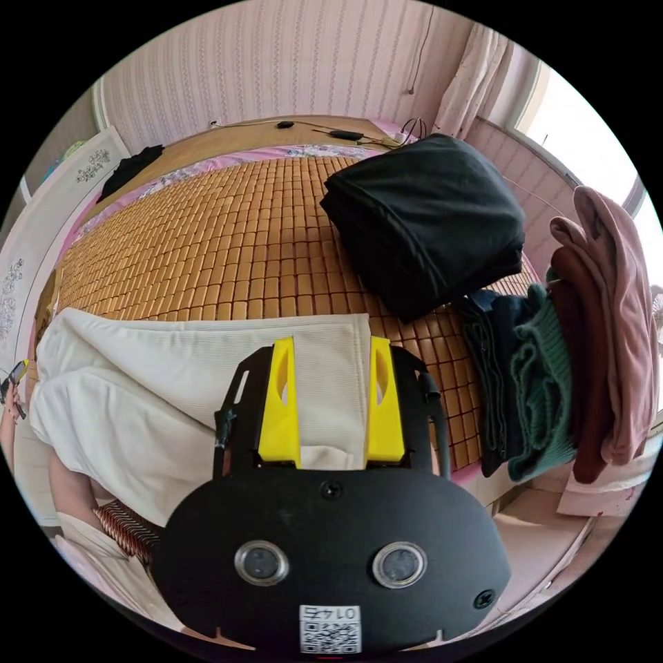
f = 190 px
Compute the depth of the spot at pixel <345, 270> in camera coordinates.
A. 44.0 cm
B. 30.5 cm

B. 30.5 cm

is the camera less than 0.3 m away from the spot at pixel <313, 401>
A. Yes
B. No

A. Yes

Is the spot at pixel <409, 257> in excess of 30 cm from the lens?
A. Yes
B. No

B. No

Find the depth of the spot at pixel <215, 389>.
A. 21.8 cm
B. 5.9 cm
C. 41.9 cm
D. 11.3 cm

A. 21.8 cm

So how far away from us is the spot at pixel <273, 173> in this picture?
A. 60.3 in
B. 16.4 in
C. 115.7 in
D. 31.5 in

B. 16.4 in

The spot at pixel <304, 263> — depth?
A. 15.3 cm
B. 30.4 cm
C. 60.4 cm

B. 30.4 cm

